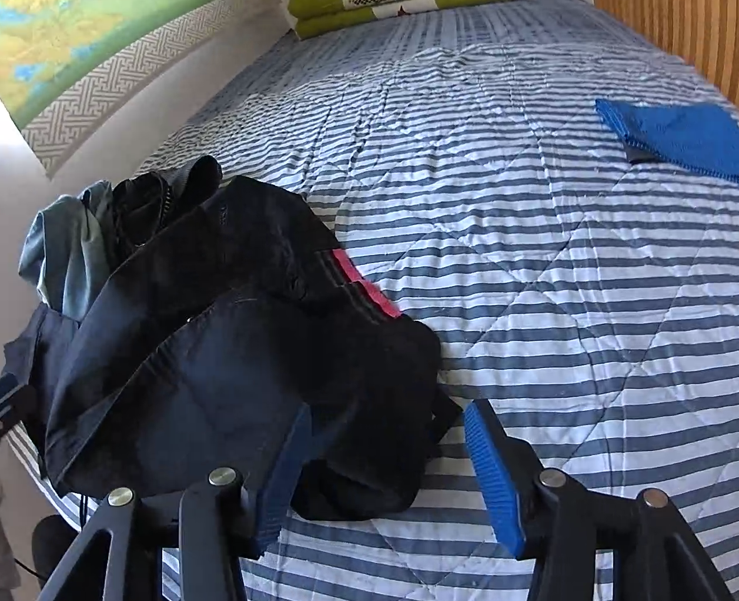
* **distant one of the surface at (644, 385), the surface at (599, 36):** the surface at (599, 36)
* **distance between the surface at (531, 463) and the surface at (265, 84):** 1.117 metres
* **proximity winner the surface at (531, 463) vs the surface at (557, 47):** the surface at (531, 463)
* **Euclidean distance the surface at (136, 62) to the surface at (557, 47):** 1.074 metres
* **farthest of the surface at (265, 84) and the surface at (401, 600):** the surface at (265, 84)
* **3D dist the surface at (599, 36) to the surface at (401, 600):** 1.002 metres
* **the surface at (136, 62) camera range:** 0.715 metres
